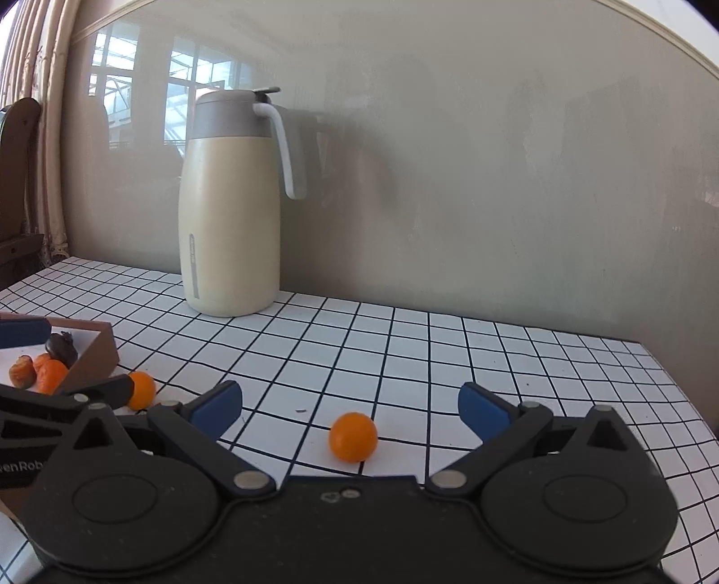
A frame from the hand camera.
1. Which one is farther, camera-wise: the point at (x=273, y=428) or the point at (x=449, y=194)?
point at (x=449, y=194)
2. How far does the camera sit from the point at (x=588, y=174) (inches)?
14.2
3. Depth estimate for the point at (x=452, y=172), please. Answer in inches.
16.1
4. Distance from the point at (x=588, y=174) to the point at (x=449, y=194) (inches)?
8.5
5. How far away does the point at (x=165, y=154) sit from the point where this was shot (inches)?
18.9
